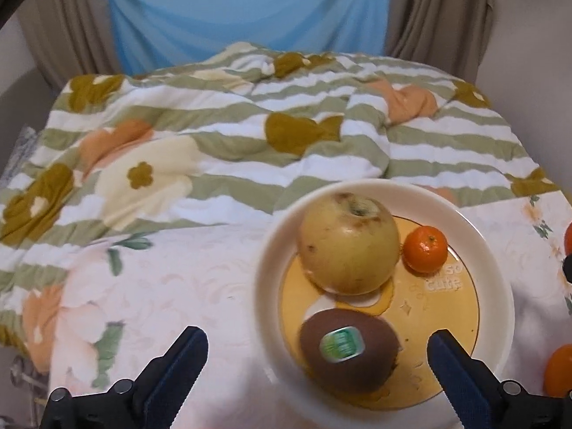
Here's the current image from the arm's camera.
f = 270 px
Which has more distance from the camera: the pale floral tablecloth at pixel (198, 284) or the green sticker? Answer: The pale floral tablecloth.
What's the depth of the plate in this frame? Round it. Answer: 0.20 m.
is the green sticker over 0.01 m wide Answer: Yes.
